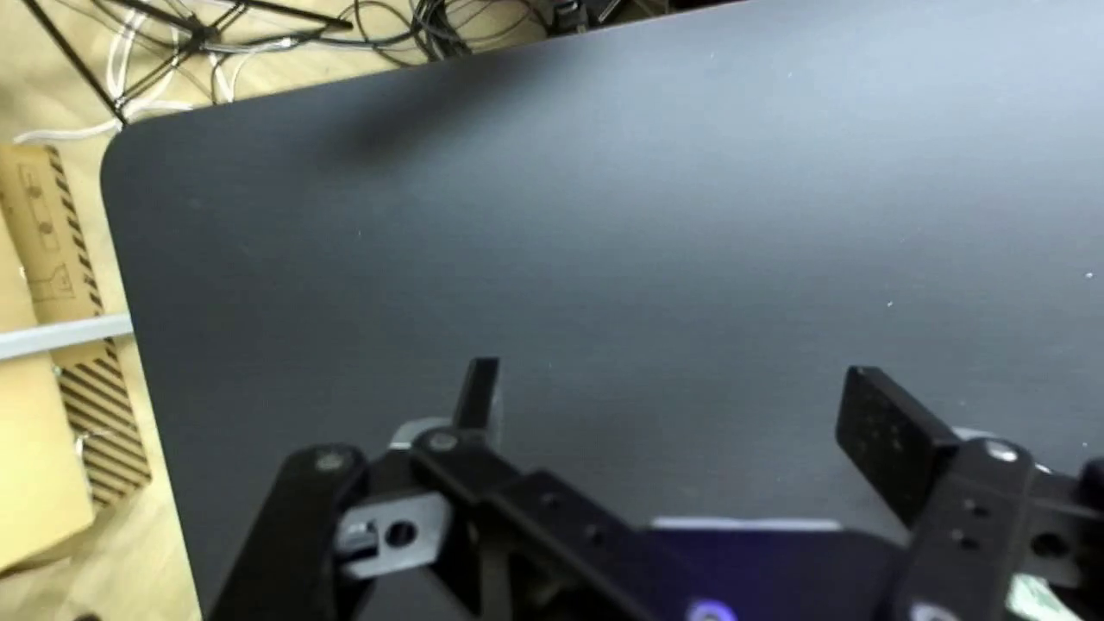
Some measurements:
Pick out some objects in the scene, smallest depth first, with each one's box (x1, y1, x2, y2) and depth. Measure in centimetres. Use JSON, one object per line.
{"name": "brown cardboard box", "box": [0, 146, 150, 570], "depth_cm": 132.5}
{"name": "white cable", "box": [13, 9, 192, 144], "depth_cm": 145.8}

